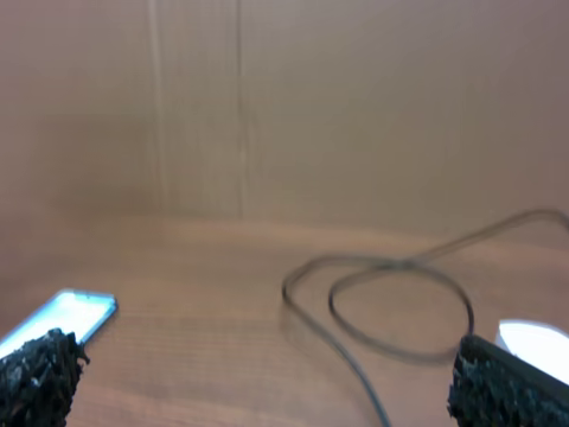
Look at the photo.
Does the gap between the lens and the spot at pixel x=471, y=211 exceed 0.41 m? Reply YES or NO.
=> YES.
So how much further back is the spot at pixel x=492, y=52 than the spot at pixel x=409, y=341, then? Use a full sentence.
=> Relative to the spot at pixel x=409, y=341, the spot at pixel x=492, y=52 is further back by 0.130 m.
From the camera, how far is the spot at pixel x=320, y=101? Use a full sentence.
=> The camera is separated from the spot at pixel x=320, y=101 by 0.571 m.
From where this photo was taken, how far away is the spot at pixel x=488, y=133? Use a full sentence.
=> The distance from the camera to the spot at pixel x=488, y=133 is 0.550 m.
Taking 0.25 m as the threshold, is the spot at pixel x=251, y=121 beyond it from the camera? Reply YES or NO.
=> YES.
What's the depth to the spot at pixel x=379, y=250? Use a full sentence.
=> The camera is separated from the spot at pixel x=379, y=250 by 0.554 m.
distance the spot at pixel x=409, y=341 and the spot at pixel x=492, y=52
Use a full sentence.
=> The actual distance between the spot at pixel x=409, y=341 and the spot at pixel x=492, y=52 is close to 0.392 m.
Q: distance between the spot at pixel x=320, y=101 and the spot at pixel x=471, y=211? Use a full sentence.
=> Between the spot at pixel x=320, y=101 and the spot at pixel x=471, y=211, the distance is 0.282 m.
